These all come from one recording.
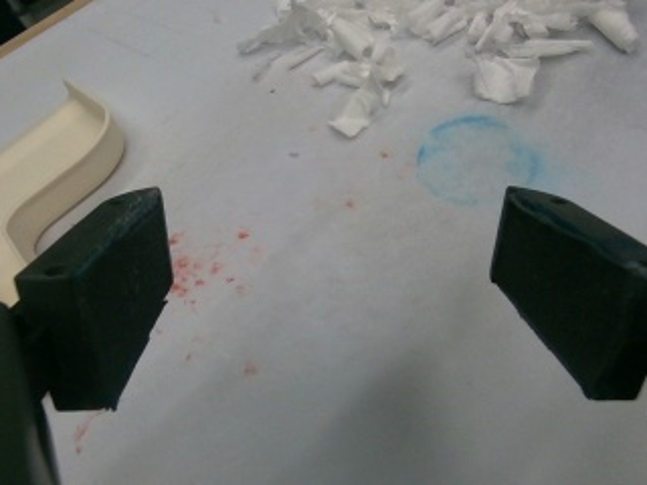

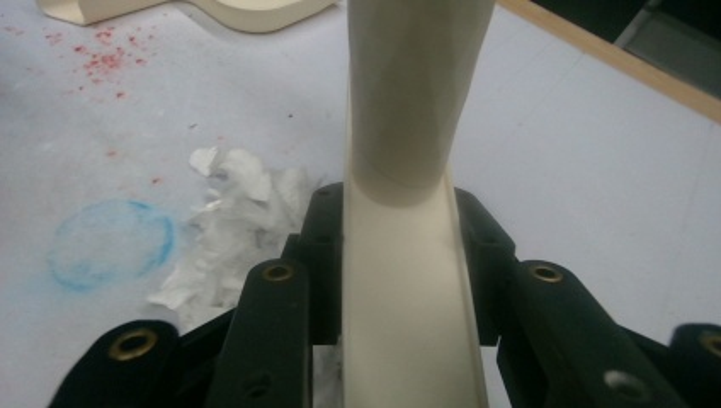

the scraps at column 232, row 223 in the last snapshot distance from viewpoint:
0.176 meters.
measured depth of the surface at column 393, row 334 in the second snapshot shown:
0.075 meters.
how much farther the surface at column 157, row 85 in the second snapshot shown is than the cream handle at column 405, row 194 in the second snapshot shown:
0.127 meters.
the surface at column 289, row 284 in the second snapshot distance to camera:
0.069 meters.
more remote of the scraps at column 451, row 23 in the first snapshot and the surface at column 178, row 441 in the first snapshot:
The scraps at column 451, row 23 in the first snapshot.
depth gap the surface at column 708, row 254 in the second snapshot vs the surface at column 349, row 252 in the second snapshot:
0.137 meters.
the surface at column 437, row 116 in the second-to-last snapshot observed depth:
0.197 meters.
